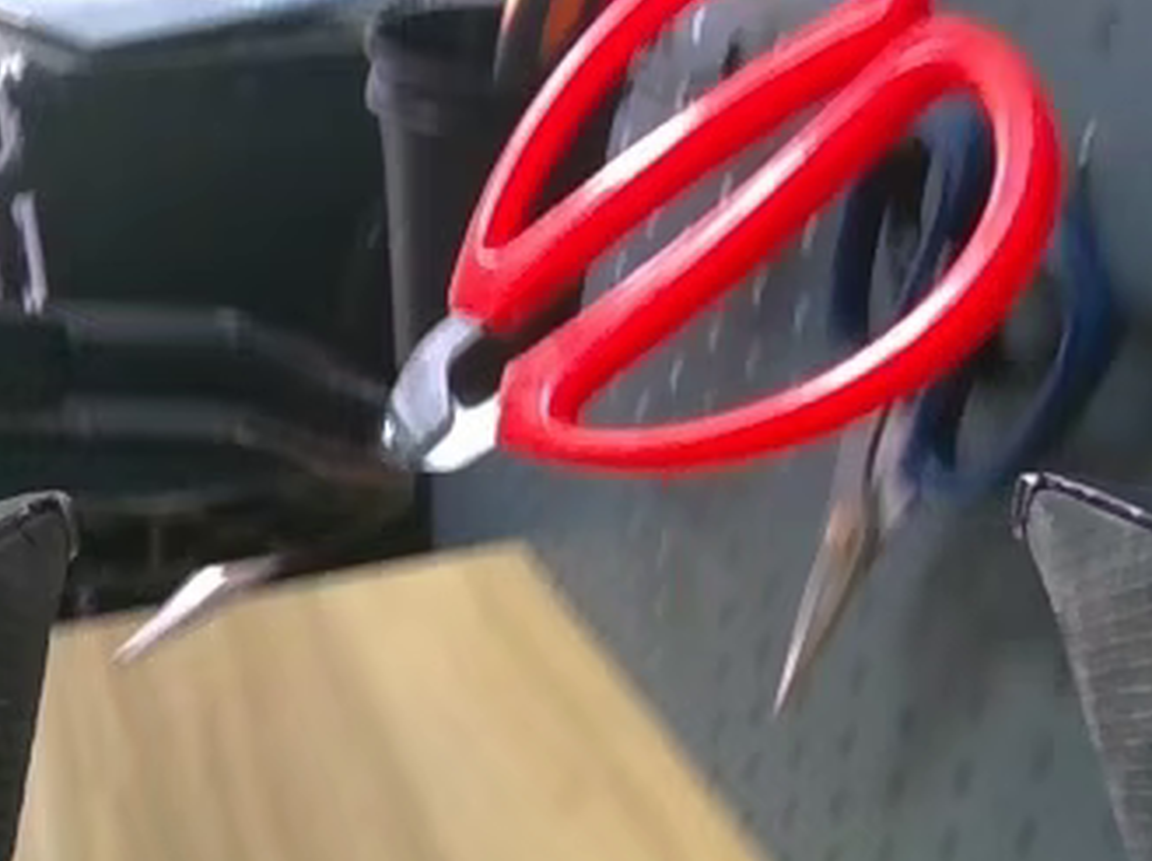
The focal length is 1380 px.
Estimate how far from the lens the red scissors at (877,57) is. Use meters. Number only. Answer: 0.189
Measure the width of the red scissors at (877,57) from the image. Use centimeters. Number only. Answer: 8.4
